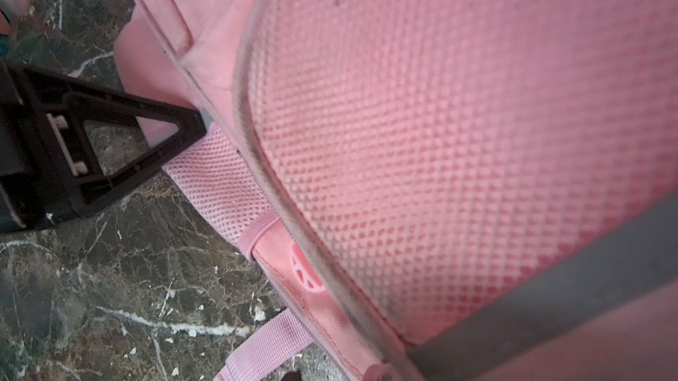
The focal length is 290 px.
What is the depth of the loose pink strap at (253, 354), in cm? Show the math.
True size ≈ 2.7 cm
Endpoints: (243, 342), (270, 373)
Size in the image = √((270 - 243)² + (373 - 342)²) = 41 px
Depth = focal length × true size / size in the image = 290 × 2.7 / 41 = 19.1 cm
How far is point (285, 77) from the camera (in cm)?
7.2
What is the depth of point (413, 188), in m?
0.063
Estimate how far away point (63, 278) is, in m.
0.306
